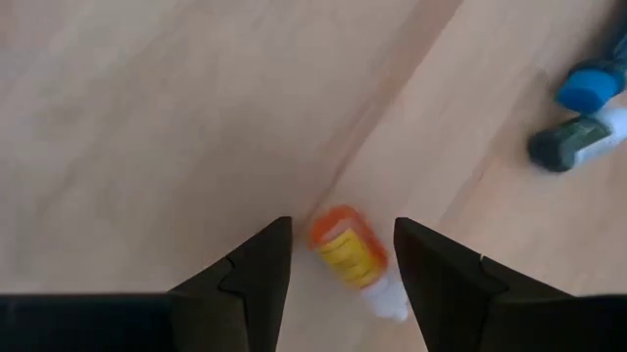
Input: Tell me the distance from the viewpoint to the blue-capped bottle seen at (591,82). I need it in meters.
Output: 0.121m
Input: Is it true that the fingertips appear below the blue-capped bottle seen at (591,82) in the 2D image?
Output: Yes
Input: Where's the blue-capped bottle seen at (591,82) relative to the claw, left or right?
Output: Right
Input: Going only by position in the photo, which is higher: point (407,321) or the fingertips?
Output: The fingertips
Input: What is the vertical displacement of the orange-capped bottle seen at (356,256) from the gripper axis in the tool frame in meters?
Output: 0.001m down
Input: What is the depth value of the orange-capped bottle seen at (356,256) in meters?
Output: 0.099m
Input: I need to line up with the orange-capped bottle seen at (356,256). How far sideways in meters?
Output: 0.002m right
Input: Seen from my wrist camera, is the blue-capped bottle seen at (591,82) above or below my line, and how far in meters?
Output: 0.049m up
